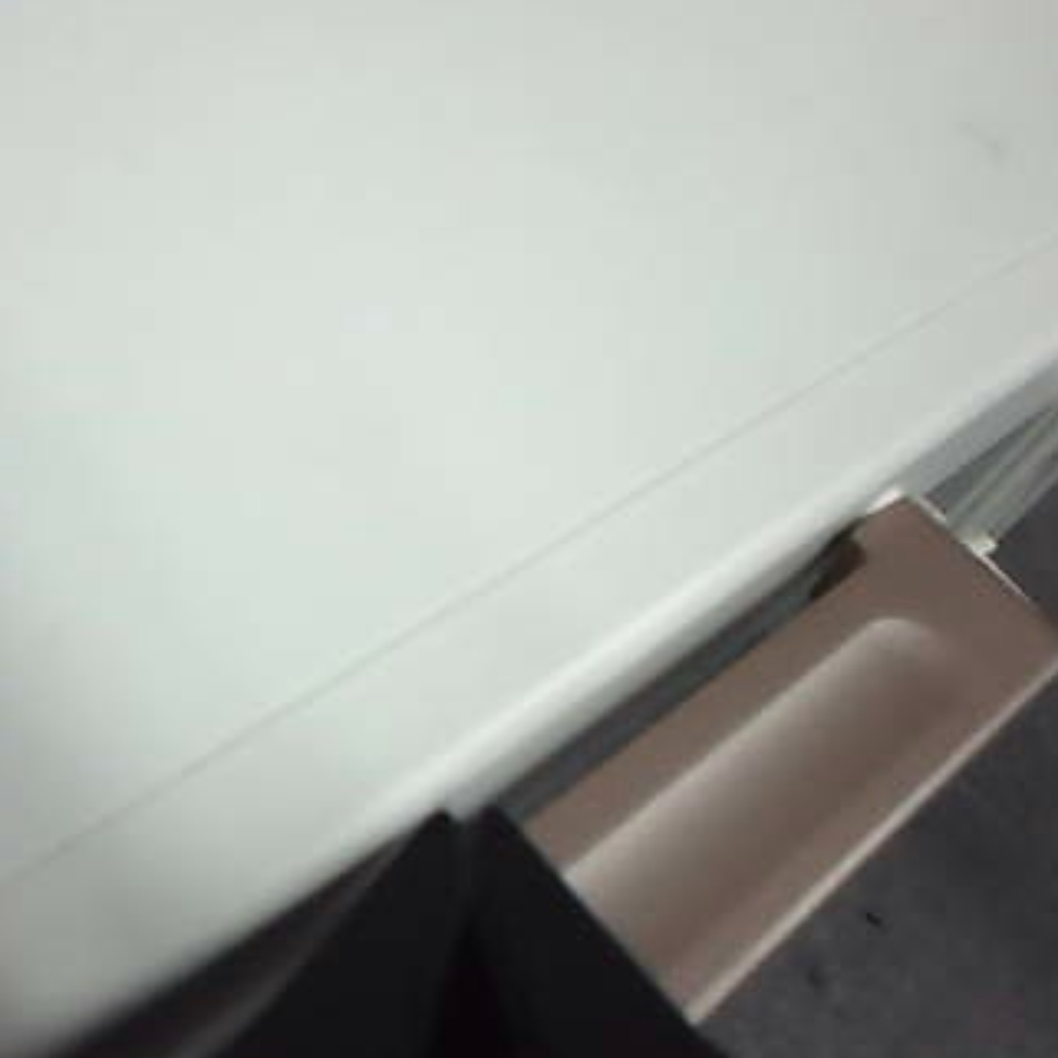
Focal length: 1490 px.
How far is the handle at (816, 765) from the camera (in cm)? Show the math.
Actual size: about 2.2 cm
Edges: (722, 669), (885, 836)
Size in pixels = sqrt((885 - 722)^2 + (836 - 669)^2) = 233 px
Depth = focal length * actual size / size in pixels = 1490 * 2.2 / 233 = 14.1 cm
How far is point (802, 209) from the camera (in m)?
0.181
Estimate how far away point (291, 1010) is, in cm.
9.0
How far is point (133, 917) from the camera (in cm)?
11.0
